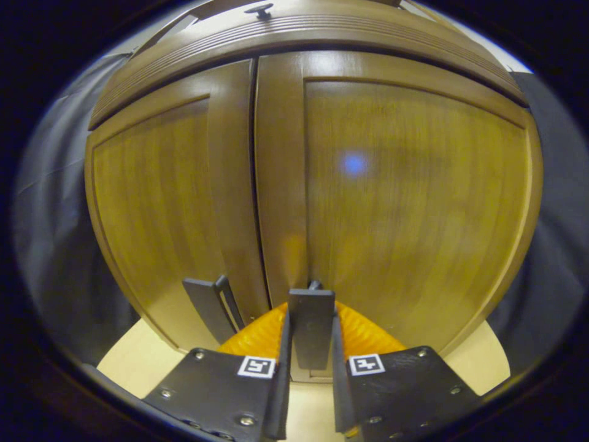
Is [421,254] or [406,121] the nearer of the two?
[406,121]

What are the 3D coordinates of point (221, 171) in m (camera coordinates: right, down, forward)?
(-0.045, -0.034, 0.112)

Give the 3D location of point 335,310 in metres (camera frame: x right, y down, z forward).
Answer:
(0.027, 0.071, 0.121)

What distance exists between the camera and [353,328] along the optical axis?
0.323 feet

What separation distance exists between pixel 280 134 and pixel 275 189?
1.47 inches

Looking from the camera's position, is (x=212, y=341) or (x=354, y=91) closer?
(x=354, y=91)

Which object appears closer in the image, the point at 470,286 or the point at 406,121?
the point at 406,121

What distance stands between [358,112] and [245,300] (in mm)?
179

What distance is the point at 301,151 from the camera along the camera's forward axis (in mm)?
105

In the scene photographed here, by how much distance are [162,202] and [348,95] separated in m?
0.171

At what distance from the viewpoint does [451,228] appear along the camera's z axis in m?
0.114

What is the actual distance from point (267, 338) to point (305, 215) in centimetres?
8.6

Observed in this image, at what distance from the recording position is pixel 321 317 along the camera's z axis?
112 mm

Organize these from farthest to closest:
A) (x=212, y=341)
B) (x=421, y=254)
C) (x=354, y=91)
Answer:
(x=212, y=341)
(x=421, y=254)
(x=354, y=91)

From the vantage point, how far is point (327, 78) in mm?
89

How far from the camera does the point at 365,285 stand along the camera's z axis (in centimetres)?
14.4

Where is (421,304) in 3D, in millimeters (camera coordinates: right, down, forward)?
(122, 92, 146)

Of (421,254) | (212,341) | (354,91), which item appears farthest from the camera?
(212,341)

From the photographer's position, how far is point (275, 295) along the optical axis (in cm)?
14.7

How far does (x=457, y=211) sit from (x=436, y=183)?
32 mm

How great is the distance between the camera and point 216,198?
120mm

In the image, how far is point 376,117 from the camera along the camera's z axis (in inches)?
3.76

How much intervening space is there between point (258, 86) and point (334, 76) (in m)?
0.046
